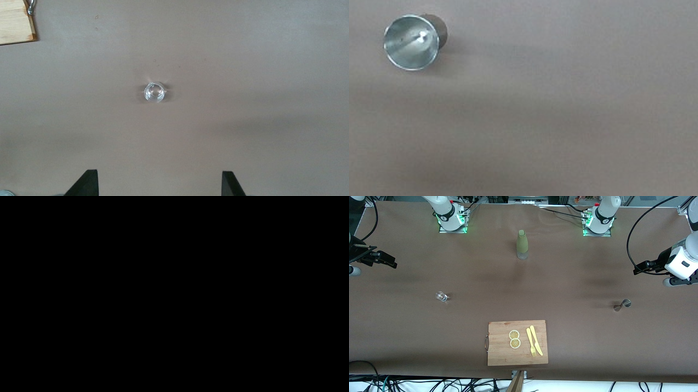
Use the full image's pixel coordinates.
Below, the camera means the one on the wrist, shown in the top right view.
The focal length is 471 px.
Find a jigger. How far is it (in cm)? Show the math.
Location: (411, 42)
Endpoints: (392, 23), (431, 62)
Apparent size = sqrt((431 - 392)**2 + (62 - 23)**2) = 55 px
Physical size ~ 4.8 cm
Depth = focal length * physical size / apparent size = 471 * 4.8 / 55 = 41.1 cm
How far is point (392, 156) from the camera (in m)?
0.548
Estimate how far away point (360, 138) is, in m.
0.543
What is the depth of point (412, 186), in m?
0.558
